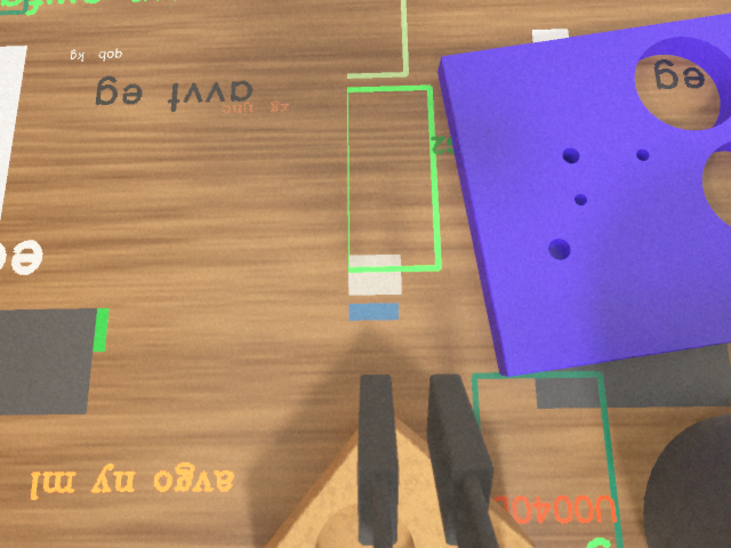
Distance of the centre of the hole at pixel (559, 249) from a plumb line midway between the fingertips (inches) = 3.3
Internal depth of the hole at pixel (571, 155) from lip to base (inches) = 0.3
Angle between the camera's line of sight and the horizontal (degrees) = 80
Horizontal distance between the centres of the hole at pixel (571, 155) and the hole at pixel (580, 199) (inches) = 0.8
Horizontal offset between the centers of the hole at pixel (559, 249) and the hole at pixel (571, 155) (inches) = 1.6
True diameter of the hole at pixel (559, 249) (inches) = 0.3
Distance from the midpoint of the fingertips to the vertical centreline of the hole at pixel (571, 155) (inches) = 4.6
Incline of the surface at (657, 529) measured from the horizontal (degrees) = 77
